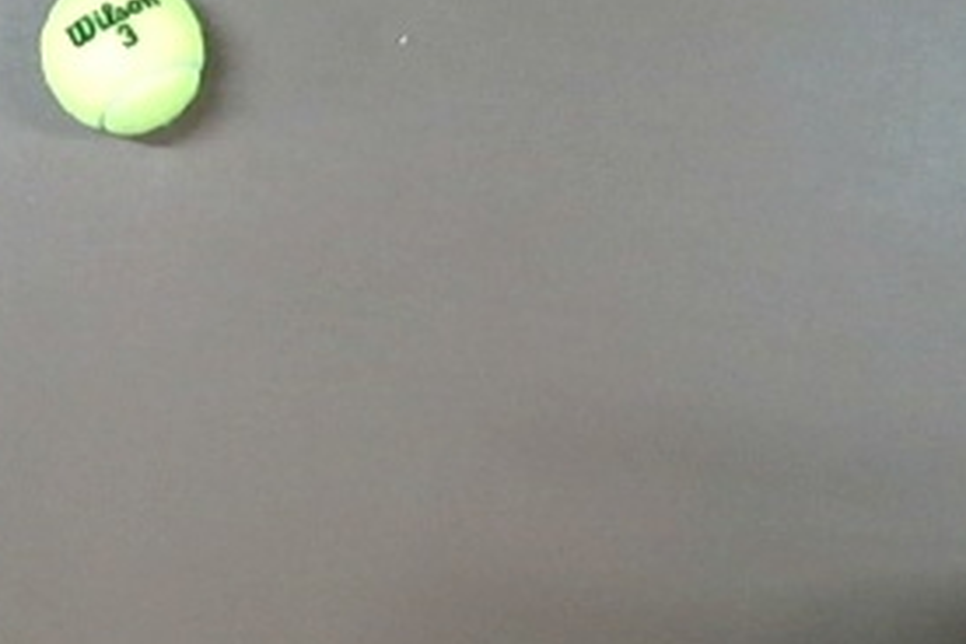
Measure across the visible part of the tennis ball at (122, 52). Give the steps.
Actual span ~ 6.8 cm
Endpoints: (43, 52), (204, 52)
Apparent span = 204 - 43 = 161 px
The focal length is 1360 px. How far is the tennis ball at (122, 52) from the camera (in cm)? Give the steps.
Depth = focal length * actual span / apparent span = 1360 * 6.8 / 161 = 57.4 cm
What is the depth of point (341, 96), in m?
0.62
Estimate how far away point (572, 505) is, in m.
0.65
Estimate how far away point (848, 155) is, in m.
0.62
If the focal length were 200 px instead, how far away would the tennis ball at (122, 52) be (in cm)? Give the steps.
Depth = focal length * actual span / apparent span = 200 * 6.8 / 161 = 8.4 cm
